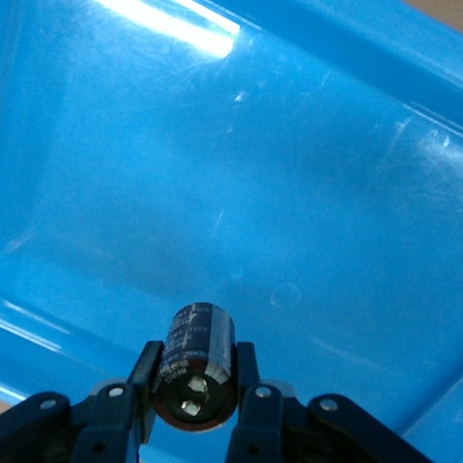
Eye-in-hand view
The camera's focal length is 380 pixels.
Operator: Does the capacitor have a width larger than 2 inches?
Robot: no
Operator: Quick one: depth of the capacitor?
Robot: 4.9 inches
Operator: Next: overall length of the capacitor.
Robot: 2.0 inches
